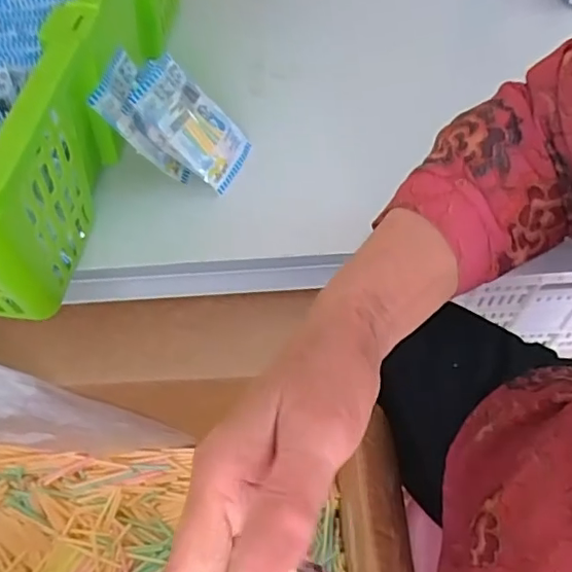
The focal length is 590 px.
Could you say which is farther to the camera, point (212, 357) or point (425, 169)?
point (212, 357)

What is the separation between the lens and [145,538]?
0.615 m

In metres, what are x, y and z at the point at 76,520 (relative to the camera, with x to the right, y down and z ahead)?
(-0.217, 0.242, 0.607)

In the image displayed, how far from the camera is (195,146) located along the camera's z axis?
0.480 metres

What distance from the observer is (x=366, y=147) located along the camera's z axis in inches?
56.73

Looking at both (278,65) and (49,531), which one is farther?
(278,65)

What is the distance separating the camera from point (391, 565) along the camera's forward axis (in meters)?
0.429

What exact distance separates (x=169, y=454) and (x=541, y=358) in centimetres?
39.4

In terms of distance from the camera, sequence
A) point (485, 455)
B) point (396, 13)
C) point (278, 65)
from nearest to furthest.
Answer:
point (485, 455)
point (396, 13)
point (278, 65)

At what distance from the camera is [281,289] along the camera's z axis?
504mm

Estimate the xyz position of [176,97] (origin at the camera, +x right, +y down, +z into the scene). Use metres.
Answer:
(-0.088, -0.151, 0.468)

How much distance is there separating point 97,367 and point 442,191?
330 millimetres

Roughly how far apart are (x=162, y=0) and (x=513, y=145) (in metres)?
0.396

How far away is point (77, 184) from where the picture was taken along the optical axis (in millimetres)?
427

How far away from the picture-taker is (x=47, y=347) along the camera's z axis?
490mm

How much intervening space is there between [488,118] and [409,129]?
3.605 ft

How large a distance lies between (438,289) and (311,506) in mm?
148

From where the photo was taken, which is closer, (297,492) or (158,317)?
(297,492)

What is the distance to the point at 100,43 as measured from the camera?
0.412 metres

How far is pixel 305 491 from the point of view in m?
0.187

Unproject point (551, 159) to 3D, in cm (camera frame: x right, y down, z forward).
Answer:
(14.7, -6.9, 32.3)

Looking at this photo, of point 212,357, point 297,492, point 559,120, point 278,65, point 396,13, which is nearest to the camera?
point 297,492
